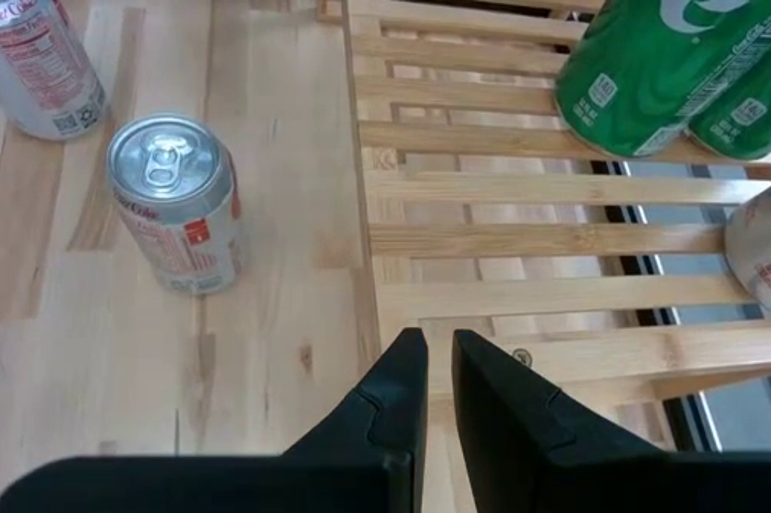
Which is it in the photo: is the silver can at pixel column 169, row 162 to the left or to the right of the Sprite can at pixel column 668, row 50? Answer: left
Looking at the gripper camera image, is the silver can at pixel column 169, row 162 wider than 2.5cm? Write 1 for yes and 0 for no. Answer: 1
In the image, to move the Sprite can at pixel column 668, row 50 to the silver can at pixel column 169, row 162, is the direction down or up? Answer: down
